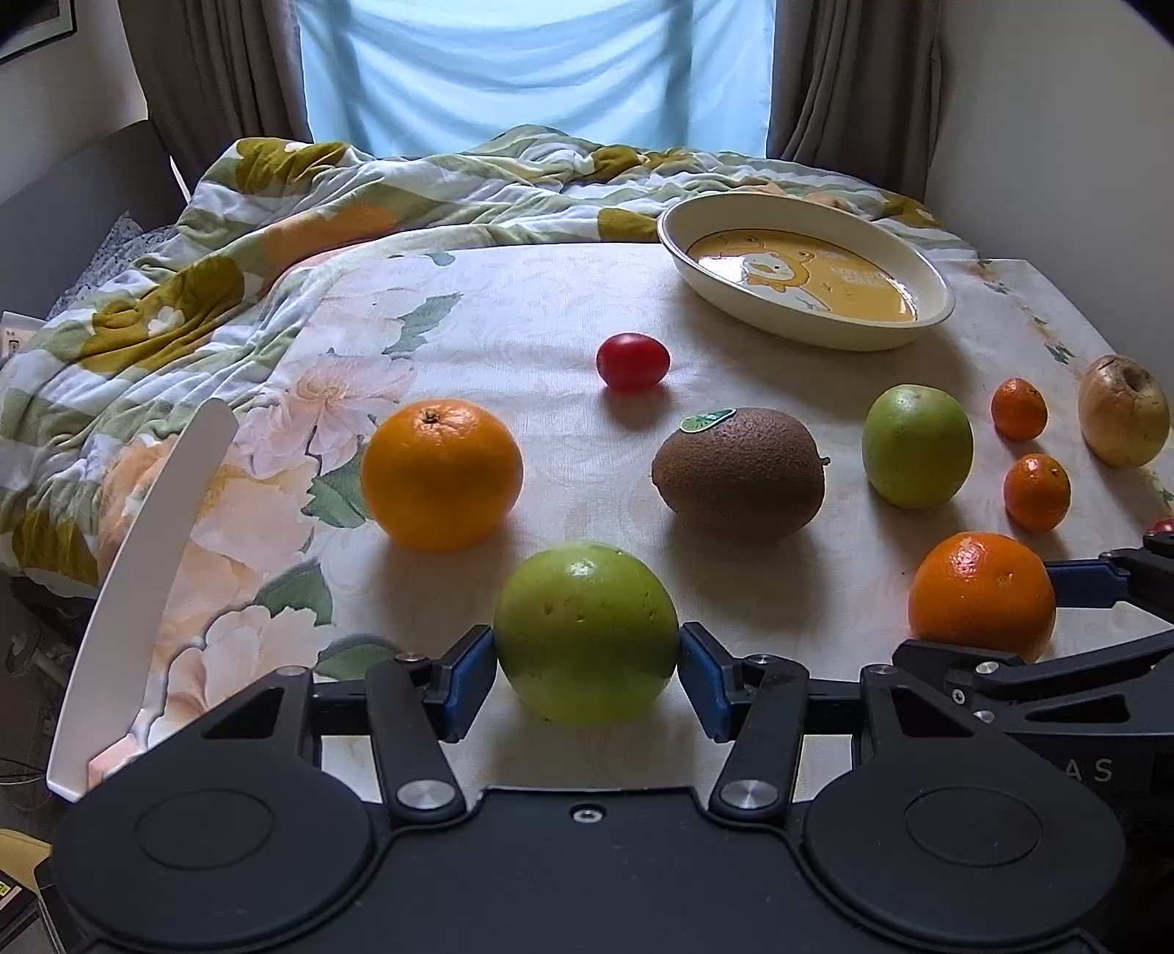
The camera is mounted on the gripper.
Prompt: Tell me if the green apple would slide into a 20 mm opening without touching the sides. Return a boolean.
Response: false

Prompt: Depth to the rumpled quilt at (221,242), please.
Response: 746 mm

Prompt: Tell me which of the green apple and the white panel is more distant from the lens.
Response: the white panel

